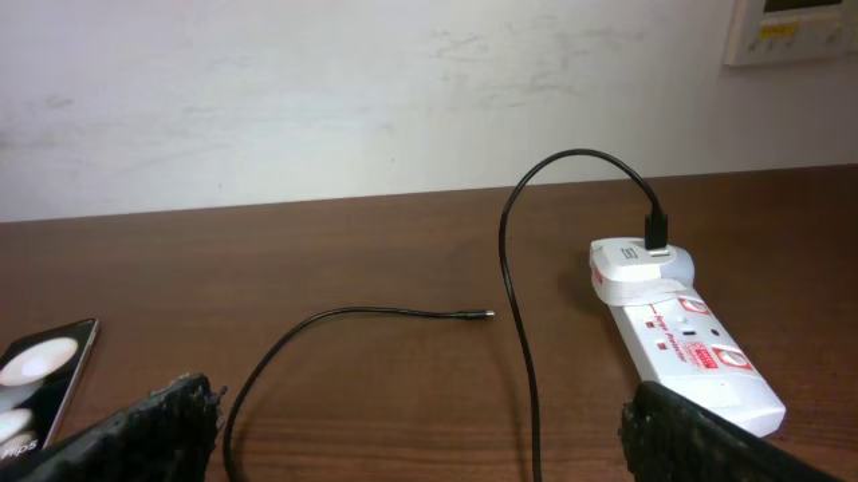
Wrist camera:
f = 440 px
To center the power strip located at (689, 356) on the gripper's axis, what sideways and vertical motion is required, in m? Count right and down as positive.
(0.172, 0.116)

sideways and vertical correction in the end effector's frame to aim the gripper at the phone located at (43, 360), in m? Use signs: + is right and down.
(-0.335, 0.182)

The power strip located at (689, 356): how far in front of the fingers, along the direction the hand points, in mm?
154

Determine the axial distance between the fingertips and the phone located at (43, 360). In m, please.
0.224

